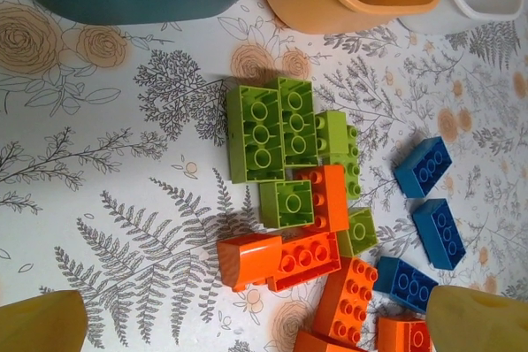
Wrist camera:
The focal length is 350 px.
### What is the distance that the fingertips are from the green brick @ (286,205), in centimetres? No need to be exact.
15 cm

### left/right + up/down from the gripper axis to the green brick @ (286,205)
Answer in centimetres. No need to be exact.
Right by 2 cm / down by 5 cm

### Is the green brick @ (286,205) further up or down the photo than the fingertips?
Up

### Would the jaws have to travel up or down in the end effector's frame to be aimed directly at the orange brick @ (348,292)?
Down

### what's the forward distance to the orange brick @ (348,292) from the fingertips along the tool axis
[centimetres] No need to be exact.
13 cm

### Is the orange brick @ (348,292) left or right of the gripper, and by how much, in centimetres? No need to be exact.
Right by 7 cm

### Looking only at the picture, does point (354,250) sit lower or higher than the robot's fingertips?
Higher

